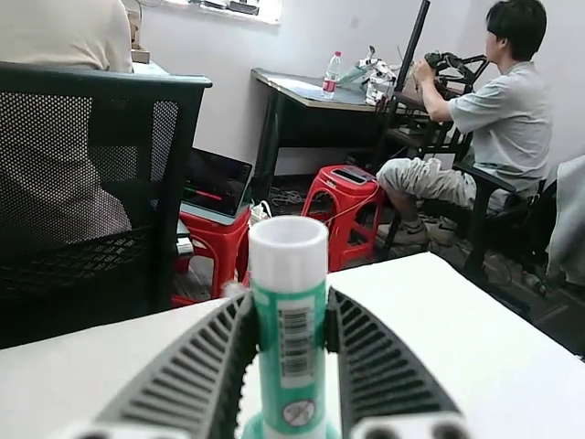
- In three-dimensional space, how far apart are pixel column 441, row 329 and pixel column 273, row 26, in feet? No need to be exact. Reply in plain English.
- The actual distance between pixel column 441, row 329 and pixel column 273, row 26 is close to 7 feet.
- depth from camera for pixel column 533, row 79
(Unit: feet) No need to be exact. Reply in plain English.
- The z-distance from the camera to pixel column 533, row 79 is 5 feet.
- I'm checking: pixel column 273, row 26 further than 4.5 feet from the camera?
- yes
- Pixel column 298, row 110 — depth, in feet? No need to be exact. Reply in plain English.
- From where the picture was taken, pixel column 298, row 110 is about 8 feet away.
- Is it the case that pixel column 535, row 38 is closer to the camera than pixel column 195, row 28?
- yes
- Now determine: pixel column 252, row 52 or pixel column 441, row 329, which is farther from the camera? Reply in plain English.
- Comparing pixel column 441, row 329 and pixel column 252, row 52, the more distant object is pixel column 252, row 52.
